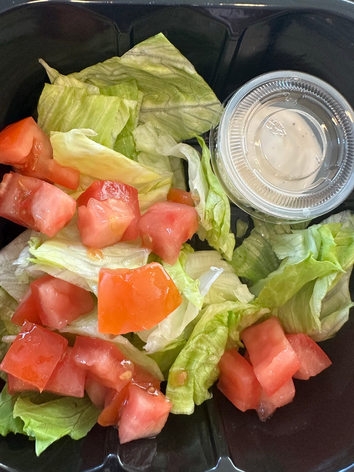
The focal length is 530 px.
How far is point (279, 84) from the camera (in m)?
0.236
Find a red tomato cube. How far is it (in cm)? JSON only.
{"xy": [135, 298], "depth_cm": 20.1}
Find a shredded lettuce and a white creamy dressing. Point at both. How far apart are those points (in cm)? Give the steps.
Shredded lettuce: at (161, 87), depth ≈ 23.9 cm
White creamy dressing: at (283, 147), depth ≈ 23.6 cm
Difference across the image ≈ 6.1 cm
Depth difference = 23.9 − 23.6 = 0.3 cm
Total distance = √(difference across the image² + depth difference²) = √(6.1² + 0.3²) = 6.1 cm
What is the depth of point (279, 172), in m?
0.236
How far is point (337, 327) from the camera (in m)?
0.230
